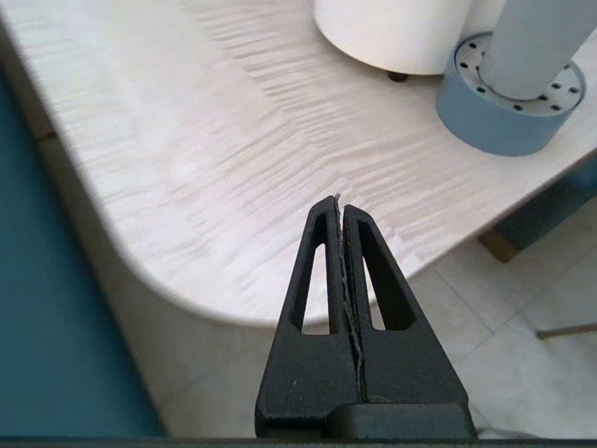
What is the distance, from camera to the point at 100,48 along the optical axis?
0.440 metres

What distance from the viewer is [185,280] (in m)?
0.290

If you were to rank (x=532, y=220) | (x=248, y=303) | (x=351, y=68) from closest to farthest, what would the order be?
1. (x=248, y=303)
2. (x=351, y=68)
3. (x=532, y=220)

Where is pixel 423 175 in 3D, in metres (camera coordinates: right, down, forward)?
(0.109, -0.043, 0.361)

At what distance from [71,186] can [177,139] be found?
1020 millimetres

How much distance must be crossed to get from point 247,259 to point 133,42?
0.996ft

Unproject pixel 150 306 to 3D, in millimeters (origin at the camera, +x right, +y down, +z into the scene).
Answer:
(-378, 208, 1029)

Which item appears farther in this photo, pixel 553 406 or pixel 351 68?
pixel 553 406

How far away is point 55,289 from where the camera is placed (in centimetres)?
58.8

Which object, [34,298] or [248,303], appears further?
[34,298]

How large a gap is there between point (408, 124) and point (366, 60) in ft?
0.265

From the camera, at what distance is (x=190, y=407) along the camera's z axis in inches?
35.73

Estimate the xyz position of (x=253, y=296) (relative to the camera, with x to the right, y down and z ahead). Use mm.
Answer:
(-32, 51, 286)

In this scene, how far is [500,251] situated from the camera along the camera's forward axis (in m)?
1.114

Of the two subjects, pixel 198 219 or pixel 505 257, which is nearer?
pixel 198 219

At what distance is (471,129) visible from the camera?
1.224 feet

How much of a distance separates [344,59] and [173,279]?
30.4 cm

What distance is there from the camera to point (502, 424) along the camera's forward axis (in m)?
0.926

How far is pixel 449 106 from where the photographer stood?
385 mm

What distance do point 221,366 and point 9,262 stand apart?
0.516 meters

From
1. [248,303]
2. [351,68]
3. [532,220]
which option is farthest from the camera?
[532,220]

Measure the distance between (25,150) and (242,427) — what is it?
704 millimetres

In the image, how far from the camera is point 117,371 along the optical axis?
0.558 meters
